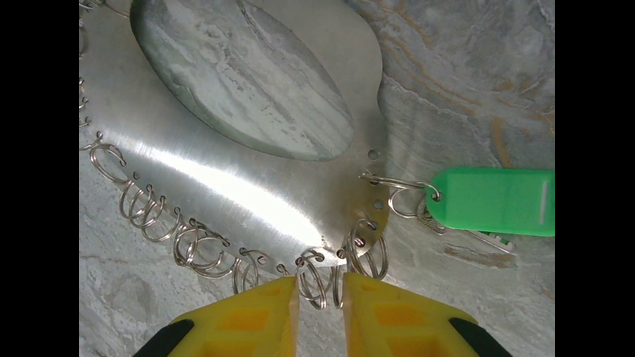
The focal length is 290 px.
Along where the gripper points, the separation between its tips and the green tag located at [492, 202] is 1.5cm.
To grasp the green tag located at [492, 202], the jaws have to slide right.
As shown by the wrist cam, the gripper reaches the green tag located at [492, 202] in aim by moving up.
